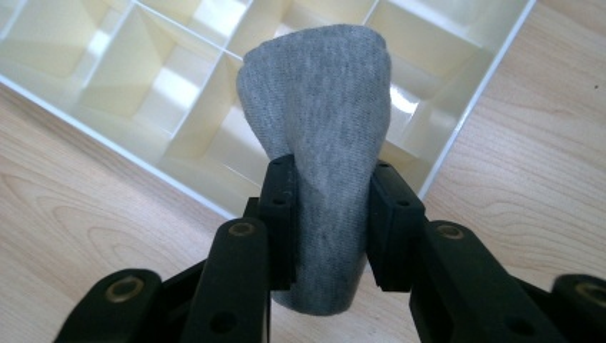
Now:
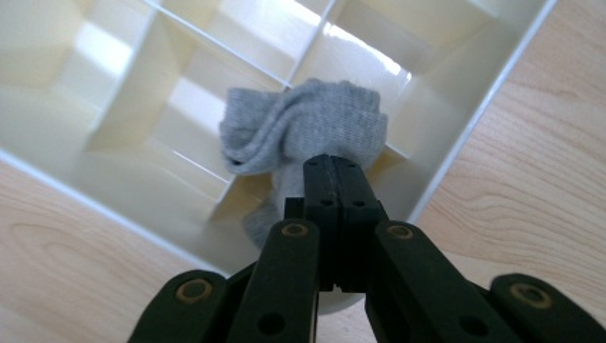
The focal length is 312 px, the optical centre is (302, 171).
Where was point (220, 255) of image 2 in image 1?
hidden
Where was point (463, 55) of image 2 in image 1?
[459, 77]
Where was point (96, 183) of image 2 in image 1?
[176, 173]
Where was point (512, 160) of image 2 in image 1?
[518, 171]
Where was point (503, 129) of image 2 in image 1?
[507, 143]
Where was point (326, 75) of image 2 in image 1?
hidden
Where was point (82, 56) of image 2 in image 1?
[157, 93]
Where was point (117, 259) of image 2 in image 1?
[171, 259]
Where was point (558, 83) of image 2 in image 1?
[552, 103]
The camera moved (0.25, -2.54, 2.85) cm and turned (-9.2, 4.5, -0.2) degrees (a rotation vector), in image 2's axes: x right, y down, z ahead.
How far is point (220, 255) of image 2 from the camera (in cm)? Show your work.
Match in image 1: hidden, so can't triangulate
Depth by eye ≈ 10.8 cm
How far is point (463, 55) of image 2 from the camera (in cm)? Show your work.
Match in image 1: (459, 77)
Lens distortion: small
With the camera's turn undone = (459, 77) rotated by (9.2, -4.5, 0.2) degrees = (438, 24)
Shift in y = 24 - 55 = -31 px
Pixels from centre = 24 - 171 = -147 px
Depth = (focal length × move down - pixels from centre × move ahead) / shift = (312 × (-2.54) - (-147) × 2.85) / (-31) = (-792.48 - (-418.95)) / (-31) = -373.53 / (-31) = 12.0 cm
